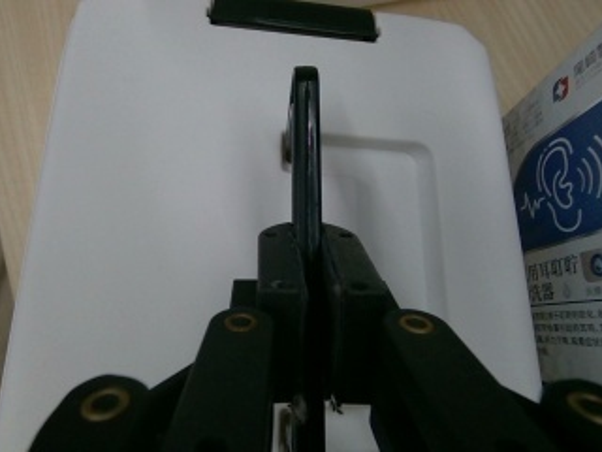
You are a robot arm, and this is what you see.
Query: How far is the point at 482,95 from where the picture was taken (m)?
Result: 0.173 m.
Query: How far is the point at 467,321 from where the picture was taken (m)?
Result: 0.137 m.
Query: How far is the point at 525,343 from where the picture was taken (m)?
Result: 0.132 m.
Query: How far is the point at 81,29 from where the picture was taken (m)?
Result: 0.147 m.
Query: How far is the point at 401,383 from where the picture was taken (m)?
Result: 0.062 m.
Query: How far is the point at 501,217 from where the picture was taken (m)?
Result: 0.154 m.
